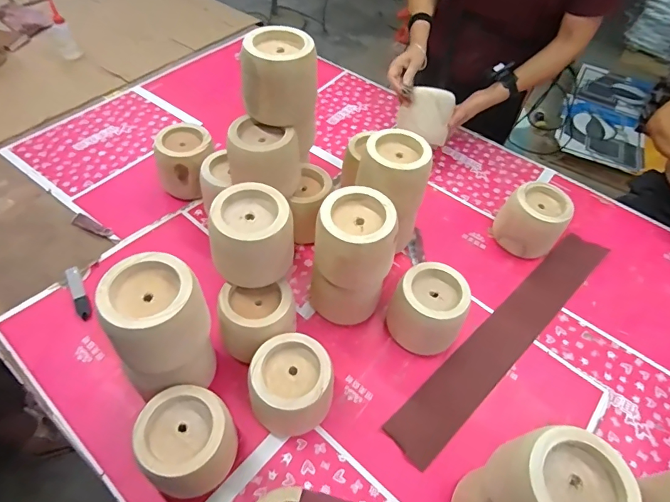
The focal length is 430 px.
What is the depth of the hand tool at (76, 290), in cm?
84.7
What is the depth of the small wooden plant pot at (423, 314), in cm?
80.0
